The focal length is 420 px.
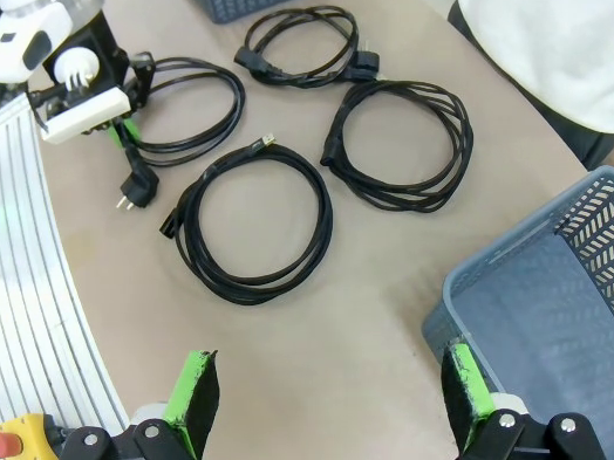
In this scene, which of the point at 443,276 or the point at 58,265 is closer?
the point at 443,276

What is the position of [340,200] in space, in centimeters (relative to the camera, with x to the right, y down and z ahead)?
(3.5, -3.1, 44.9)

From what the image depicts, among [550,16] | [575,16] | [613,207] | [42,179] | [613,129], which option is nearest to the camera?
[613,207]

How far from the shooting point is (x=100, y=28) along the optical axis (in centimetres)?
31.5

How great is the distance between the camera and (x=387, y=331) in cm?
39.5

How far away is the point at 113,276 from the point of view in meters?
0.426

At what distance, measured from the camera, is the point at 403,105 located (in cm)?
49.5

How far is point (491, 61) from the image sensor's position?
1.727 ft

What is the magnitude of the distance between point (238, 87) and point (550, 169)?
1.304 feet

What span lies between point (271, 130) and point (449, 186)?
212 mm

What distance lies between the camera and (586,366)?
1.195ft

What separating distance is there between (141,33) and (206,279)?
415 millimetres

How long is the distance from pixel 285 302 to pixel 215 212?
0.125m

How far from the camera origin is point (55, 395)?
0.502m

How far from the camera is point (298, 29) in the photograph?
21.77 inches

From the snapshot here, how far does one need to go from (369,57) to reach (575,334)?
0.400m

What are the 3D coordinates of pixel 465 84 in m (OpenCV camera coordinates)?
(0.206, -0.192, 0.508)

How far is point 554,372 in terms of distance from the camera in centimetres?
36.5

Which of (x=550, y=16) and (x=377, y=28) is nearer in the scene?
(x=550, y=16)

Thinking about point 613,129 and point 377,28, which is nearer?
point 613,129

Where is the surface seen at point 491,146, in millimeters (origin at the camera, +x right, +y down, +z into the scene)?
(221, -101, 471)

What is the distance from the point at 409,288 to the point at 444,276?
3.9 cm

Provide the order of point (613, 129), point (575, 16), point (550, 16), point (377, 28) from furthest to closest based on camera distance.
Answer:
point (377, 28) > point (613, 129) > point (550, 16) > point (575, 16)
